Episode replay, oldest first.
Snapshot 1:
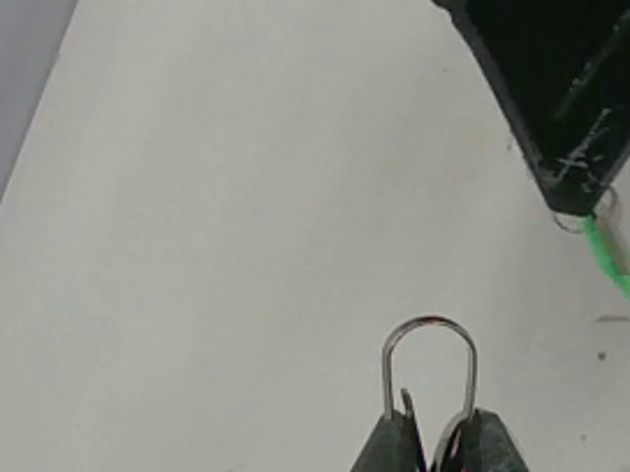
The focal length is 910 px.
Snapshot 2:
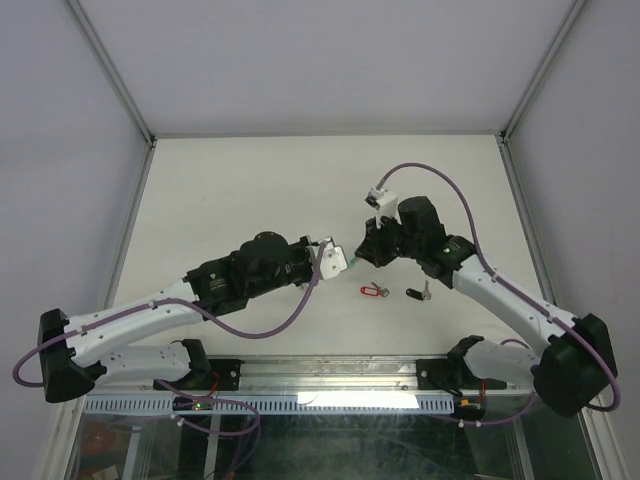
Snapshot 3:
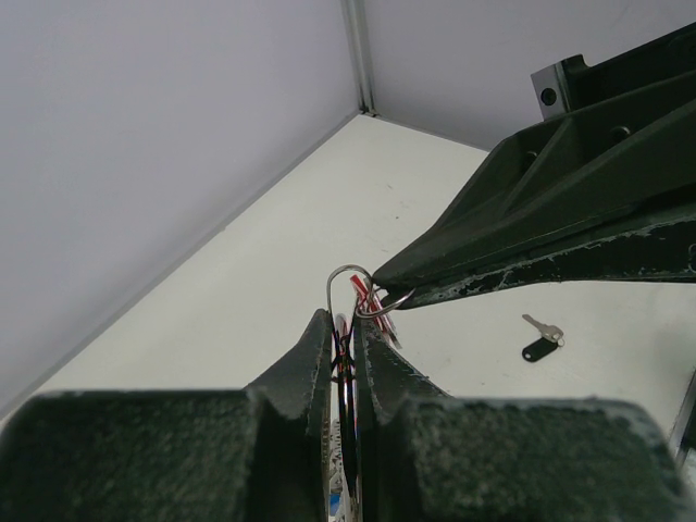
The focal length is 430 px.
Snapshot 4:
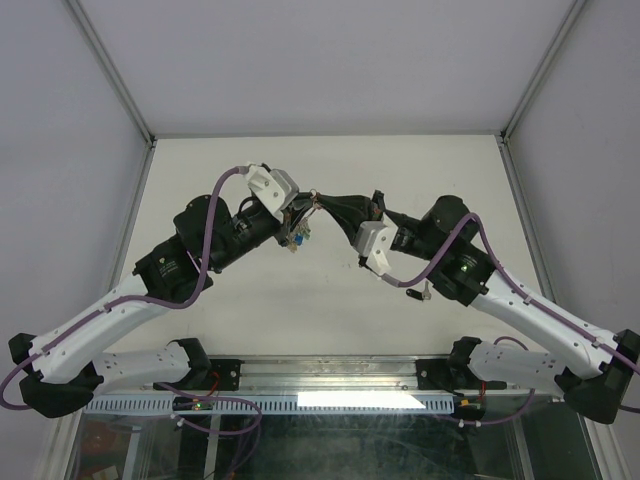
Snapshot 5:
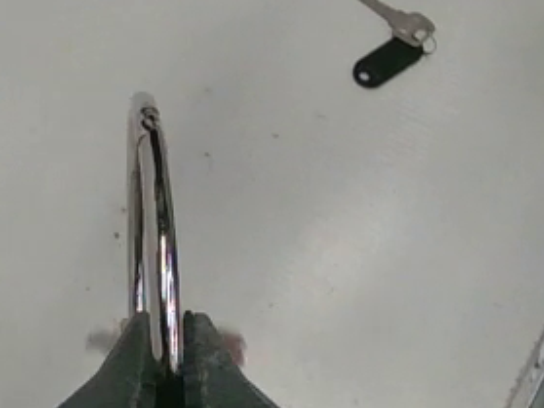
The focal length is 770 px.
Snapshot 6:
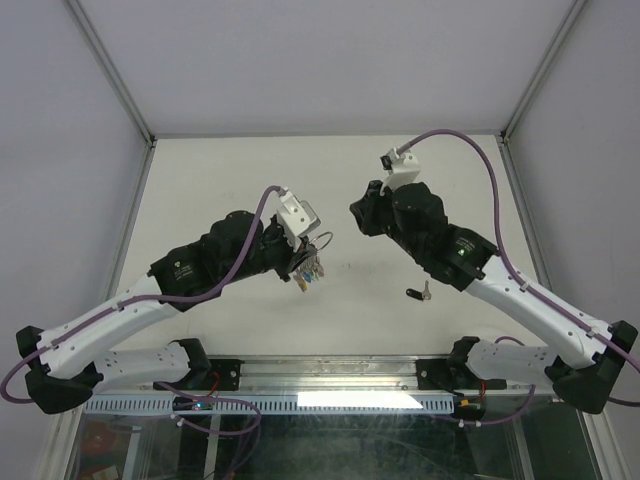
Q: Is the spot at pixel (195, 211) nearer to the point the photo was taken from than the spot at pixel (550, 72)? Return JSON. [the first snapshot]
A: {"estimate": false}
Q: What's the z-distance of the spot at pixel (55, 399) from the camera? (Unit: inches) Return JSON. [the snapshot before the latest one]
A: {"estimate_in": 15.9}
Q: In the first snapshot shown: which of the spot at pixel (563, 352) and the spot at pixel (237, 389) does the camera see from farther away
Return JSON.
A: {"estimate": "spot at pixel (237, 389)"}
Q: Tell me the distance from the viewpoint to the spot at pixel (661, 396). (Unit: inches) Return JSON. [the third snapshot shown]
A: {"estimate_in": 18.6}
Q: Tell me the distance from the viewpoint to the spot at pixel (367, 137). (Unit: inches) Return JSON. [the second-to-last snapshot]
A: {"estimate_in": 18.5}
